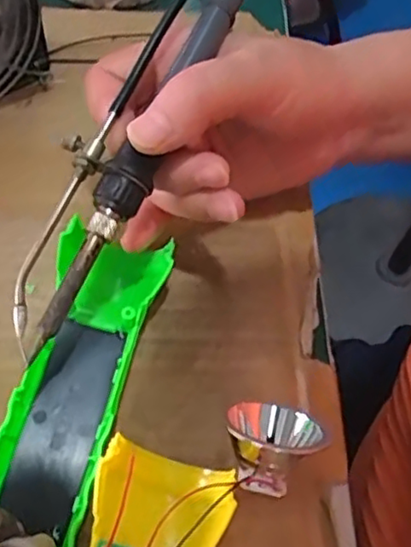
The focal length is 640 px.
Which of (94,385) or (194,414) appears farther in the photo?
(94,385)

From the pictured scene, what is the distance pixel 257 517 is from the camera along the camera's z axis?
0.261 m

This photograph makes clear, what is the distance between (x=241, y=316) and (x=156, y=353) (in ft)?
0.148

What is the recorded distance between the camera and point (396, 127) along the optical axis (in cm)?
33.7

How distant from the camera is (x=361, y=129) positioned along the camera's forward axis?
1.049ft

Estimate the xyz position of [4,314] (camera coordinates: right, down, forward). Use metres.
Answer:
(-0.095, 0.020, 0.298)

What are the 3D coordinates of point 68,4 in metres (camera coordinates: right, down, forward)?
(-0.090, -0.177, 0.421)

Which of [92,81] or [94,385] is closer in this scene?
[92,81]

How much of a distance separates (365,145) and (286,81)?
0.262 ft

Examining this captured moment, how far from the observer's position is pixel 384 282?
1194 mm

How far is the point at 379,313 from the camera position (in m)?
1.187

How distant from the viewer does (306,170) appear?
1.043 ft

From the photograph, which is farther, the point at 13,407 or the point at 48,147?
the point at 48,147

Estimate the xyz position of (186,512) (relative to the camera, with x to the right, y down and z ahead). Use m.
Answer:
(-0.008, 0.095, 0.254)

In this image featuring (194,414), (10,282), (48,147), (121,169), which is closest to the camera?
(121,169)

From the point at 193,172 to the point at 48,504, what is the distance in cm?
17.7

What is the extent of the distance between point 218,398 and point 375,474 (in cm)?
10.0

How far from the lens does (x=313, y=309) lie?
0.317 m

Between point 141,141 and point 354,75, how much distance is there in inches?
4.55

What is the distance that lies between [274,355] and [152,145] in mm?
115

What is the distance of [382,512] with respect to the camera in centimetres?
31.4

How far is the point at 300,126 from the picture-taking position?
28.6cm

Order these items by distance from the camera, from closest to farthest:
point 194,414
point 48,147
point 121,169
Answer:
point 121,169 < point 194,414 < point 48,147
